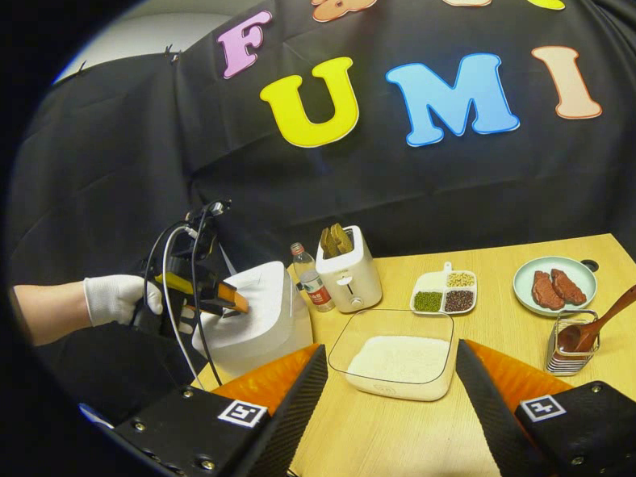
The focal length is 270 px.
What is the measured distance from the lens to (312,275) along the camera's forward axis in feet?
2.087

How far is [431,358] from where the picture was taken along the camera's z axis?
1.331 feet

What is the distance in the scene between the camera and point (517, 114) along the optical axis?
491 mm

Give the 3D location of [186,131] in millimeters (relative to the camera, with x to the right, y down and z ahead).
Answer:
(-578, -474, 886)

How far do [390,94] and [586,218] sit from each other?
2.589 ft

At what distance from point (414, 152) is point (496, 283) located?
18.97 inches

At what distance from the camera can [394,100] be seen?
25.19 inches

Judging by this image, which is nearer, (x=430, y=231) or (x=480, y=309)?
(x=480, y=309)

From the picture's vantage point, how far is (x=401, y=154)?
0.711 m

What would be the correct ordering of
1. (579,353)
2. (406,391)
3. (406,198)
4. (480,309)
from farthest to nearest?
(406,198) > (480,309) > (406,391) > (579,353)

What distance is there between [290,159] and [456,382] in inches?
33.63

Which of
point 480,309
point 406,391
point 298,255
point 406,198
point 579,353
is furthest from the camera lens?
point 406,198

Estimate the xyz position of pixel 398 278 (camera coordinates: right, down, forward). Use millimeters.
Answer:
(224, 128, 701)

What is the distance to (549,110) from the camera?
0.430 m

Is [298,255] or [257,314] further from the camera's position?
[298,255]

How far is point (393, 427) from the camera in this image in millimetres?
311

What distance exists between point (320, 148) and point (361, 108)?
198 millimetres

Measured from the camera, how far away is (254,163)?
90.7cm

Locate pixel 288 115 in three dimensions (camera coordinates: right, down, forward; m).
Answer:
(-0.124, -0.456, 0.781)

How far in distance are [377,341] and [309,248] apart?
55.9 cm

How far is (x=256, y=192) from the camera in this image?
0.956 m

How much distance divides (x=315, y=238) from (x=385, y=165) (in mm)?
394
